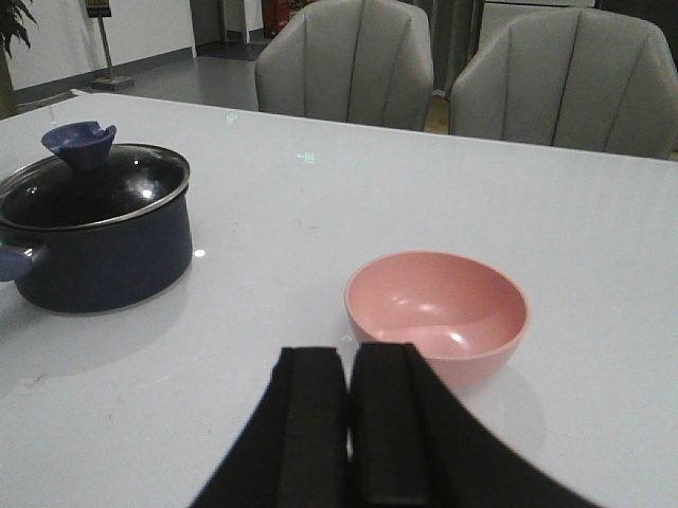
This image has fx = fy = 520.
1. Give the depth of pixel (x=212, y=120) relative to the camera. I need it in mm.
963 mm
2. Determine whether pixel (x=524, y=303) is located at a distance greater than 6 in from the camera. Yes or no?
yes
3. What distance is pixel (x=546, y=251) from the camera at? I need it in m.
0.567 m
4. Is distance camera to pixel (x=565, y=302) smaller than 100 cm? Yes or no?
yes
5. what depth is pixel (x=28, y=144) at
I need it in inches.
33.1 in
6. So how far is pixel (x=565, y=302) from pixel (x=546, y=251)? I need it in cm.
9.4 cm
